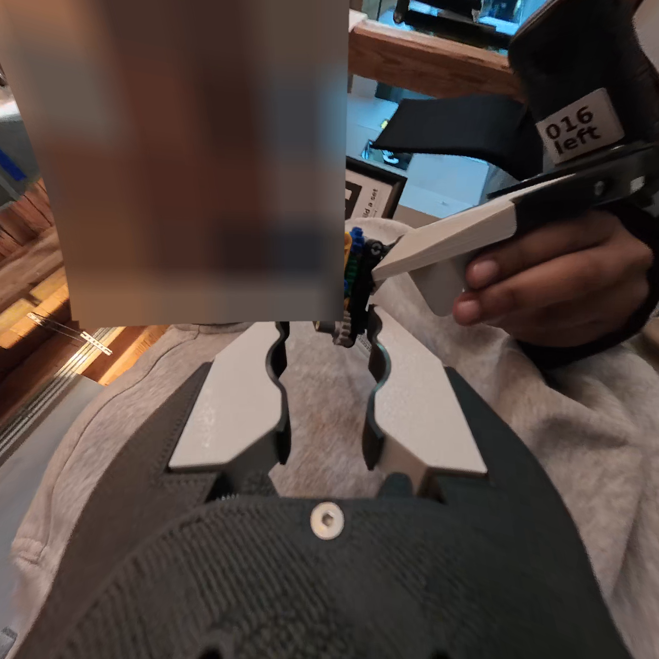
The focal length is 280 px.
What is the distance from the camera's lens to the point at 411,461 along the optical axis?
2.56 inches

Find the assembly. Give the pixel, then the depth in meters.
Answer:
(360, 281), 0.132 meters

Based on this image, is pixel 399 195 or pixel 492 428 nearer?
pixel 492 428

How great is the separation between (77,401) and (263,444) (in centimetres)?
315.1

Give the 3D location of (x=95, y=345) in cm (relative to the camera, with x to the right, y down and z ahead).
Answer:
(-203.0, 13.6, 240.0)

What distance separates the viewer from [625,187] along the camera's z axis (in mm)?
117

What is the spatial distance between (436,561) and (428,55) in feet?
6.346

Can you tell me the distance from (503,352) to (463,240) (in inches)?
4.34

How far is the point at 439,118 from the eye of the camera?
39.19 inches

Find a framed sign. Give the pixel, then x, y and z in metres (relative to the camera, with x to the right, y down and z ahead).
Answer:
(374,199), at (0.100, -0.288, 0.615)

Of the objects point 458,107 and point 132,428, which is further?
point 458,107

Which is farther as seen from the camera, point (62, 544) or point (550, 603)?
point (62, 544)

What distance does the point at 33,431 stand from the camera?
217.3 centimetres

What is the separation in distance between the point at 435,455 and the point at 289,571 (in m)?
0.039

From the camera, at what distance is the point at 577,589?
0.045 meters

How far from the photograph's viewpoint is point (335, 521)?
52mm

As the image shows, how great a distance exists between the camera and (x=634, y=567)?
0.384ft

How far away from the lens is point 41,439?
2143 mm

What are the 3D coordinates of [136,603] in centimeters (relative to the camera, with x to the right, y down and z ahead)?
(-2.8, 4.0, 4.1)
